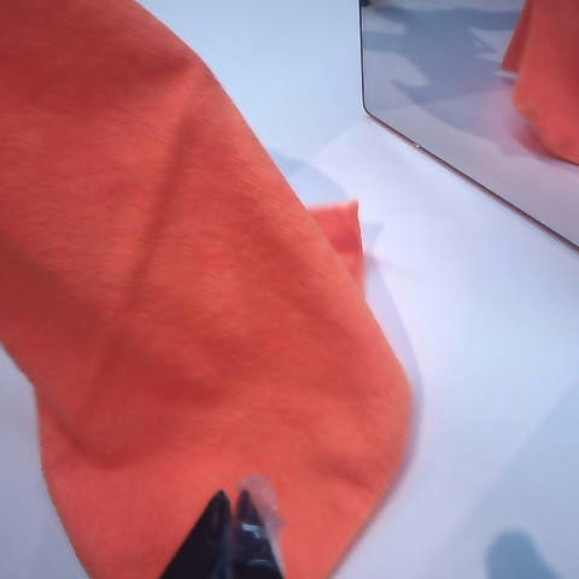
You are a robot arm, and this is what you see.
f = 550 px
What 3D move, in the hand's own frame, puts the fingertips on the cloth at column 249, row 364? 1.3 centimeters to the left, 9.3 centimeters down, 15.0 centimeters forward
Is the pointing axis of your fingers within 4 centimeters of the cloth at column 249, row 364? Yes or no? no
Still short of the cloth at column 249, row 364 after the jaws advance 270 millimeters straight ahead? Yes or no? no
